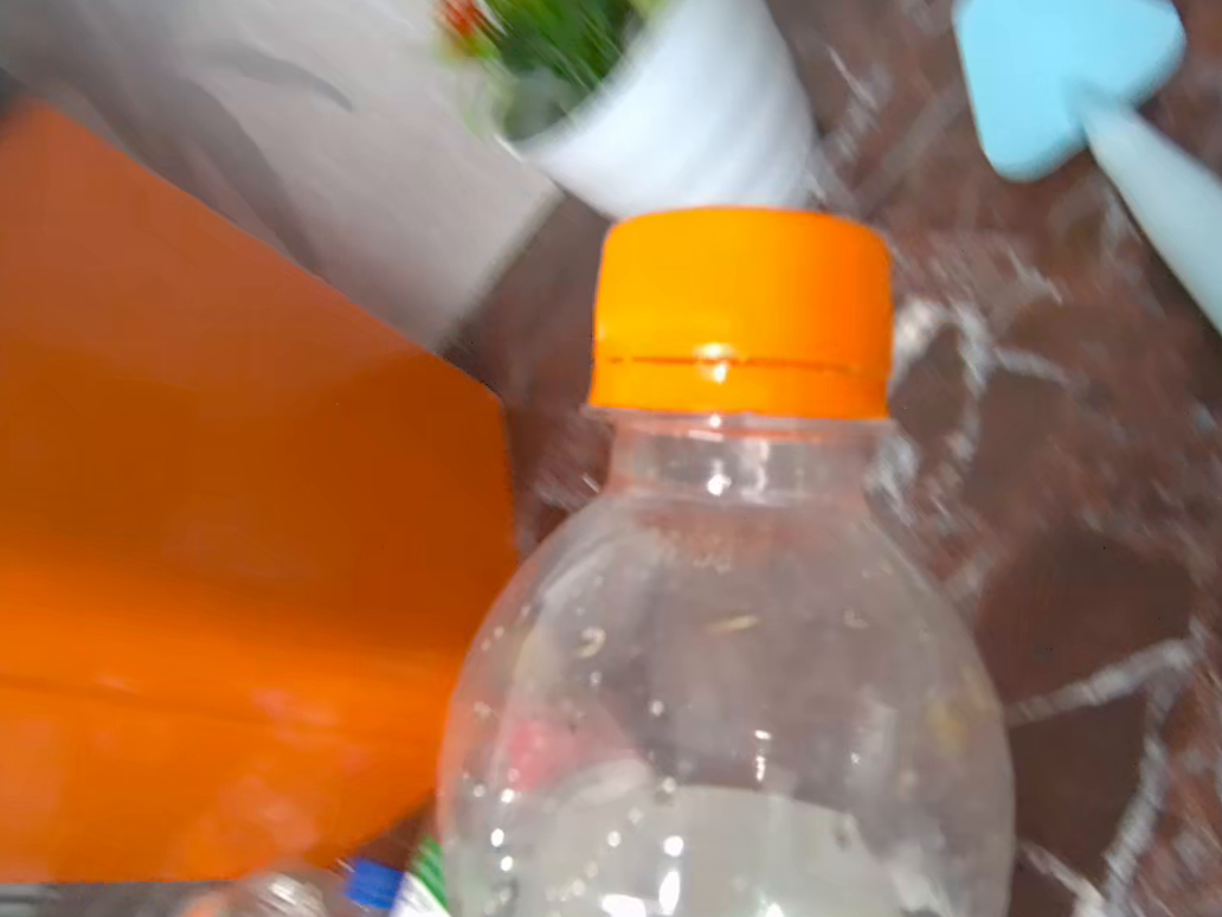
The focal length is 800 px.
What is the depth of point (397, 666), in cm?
35.5
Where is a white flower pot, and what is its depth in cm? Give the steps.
Position in the image: (694, 130)
Endpoints: (615, 218), (785, 42)
Size in the image = √((785 − 615)² + (218 − 42)²) = 245 px
Physical size ≈ 10.3 cm
Distance from the camera = focal length × physical size ÷ size in the image = 800 × 10.3 ÷ 245 = 33.6 cm
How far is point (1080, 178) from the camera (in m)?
0.299
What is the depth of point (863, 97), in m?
0.390
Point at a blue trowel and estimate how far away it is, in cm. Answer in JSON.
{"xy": [1073, 42], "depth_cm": 31.0}
